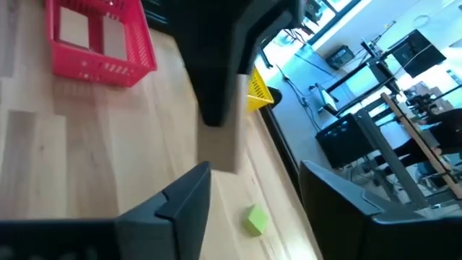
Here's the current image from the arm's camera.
<question>how far is the yellow bin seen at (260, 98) away from the gripper tips</question>
<answer>Estimated at 34.7cm.</answer>
<question>Determine how far the end effector tips are from the green cube.</question>
<answer>Around 24.1cm, I'd say.</answer>
